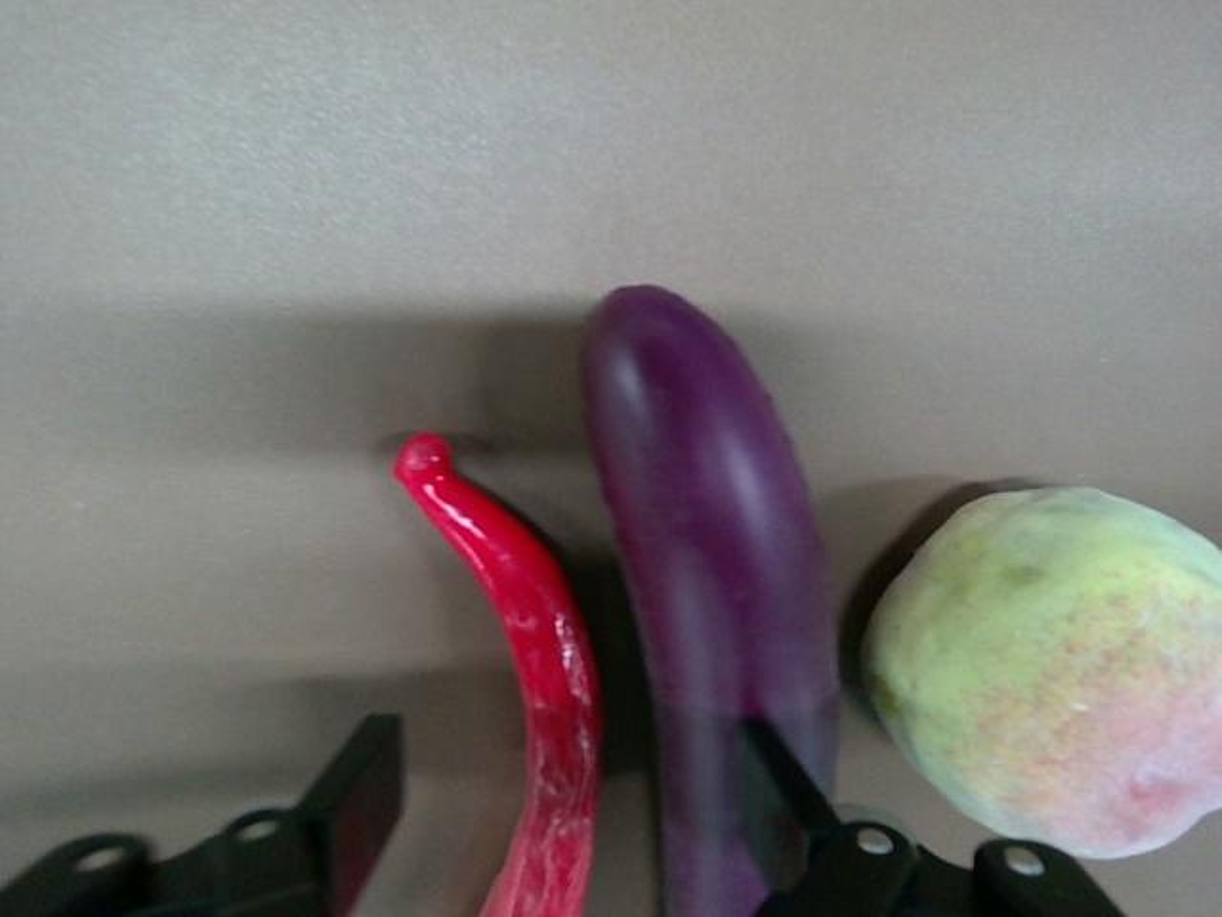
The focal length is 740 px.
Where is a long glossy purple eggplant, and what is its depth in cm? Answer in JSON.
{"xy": [716, 574], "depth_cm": 13.8}
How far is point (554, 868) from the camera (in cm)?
16.4
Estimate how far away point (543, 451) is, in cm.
16.2
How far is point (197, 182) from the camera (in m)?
0.135
